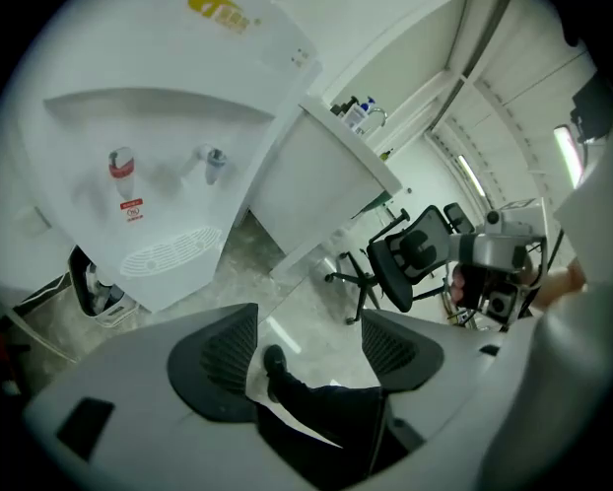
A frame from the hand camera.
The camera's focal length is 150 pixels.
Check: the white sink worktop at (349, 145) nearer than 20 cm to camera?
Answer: No
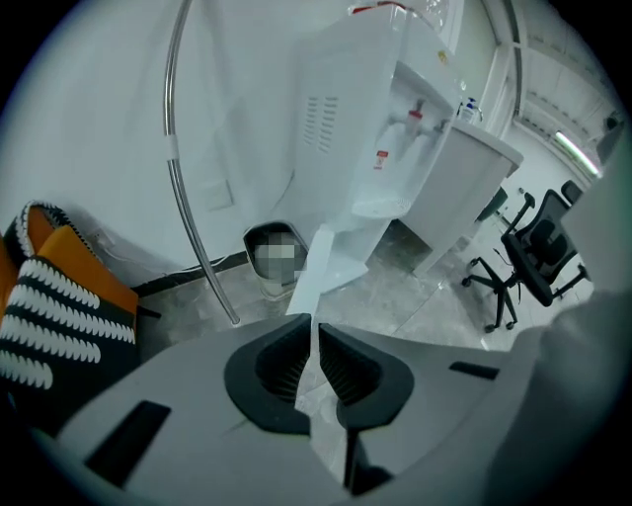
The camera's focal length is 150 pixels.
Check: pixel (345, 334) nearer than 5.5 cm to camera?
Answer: No
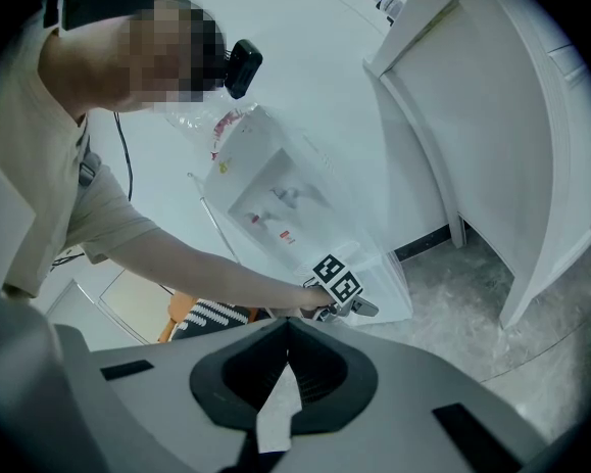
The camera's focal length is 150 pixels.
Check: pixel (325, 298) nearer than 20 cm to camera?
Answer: No
